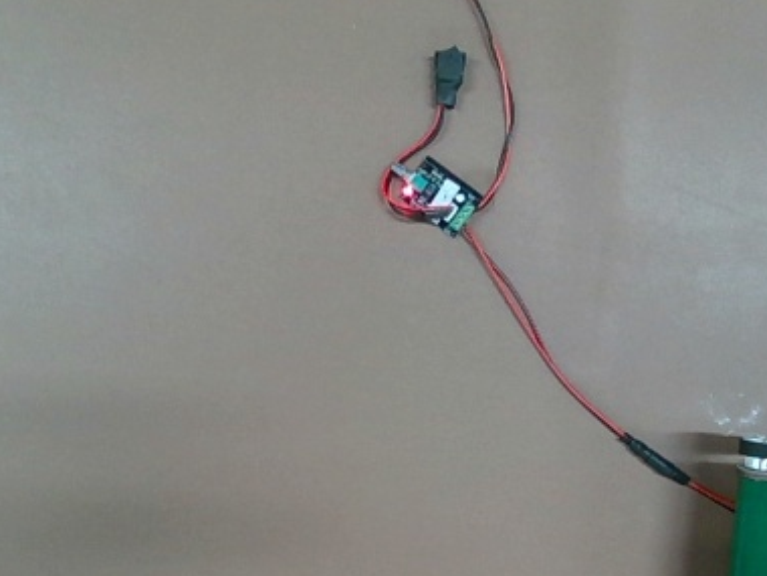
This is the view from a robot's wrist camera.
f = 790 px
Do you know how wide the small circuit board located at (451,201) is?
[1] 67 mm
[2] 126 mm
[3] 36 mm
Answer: [3]
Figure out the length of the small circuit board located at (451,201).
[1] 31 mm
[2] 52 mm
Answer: [2]
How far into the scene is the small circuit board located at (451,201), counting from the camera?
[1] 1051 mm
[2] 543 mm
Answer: [2]
